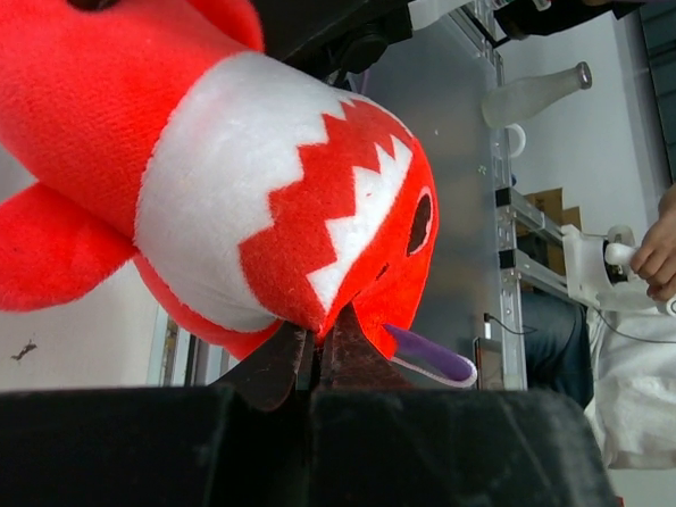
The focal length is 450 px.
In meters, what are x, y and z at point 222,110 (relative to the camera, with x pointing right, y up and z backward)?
(-0.027, 0.033, -0.103)

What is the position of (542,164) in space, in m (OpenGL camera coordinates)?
(1.026, 0.448, -2.209)

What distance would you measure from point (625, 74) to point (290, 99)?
96.82 inches

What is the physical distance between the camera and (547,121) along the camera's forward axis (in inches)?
86.86

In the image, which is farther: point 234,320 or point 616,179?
point 616,179

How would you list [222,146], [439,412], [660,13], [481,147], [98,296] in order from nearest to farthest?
[439,412] → [222,146] → [98,296] → [481,147] → [660,13]

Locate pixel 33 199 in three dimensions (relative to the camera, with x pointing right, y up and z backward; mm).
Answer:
(-74, 13, -108)

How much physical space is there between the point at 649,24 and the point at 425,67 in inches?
78.79

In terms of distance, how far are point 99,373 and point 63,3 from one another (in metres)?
0.23

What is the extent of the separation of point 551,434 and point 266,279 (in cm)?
8.0

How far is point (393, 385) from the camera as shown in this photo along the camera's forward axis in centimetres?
7.7

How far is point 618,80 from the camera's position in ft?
6.66

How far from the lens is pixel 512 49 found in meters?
2.32

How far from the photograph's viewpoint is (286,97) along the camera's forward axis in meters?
0.11

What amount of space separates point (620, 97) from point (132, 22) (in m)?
2.44

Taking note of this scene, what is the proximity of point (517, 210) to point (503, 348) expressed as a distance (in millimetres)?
249

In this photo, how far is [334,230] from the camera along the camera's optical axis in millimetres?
106

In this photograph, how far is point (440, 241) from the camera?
1.944 feet

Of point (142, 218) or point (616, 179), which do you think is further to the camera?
point (616, 179)

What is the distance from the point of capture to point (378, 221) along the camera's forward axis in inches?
4.55

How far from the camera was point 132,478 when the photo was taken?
0.100 ft

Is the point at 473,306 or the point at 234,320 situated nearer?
the point at 234,320

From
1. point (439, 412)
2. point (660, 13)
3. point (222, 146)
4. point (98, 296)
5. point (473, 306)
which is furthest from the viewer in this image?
point (660, 13)
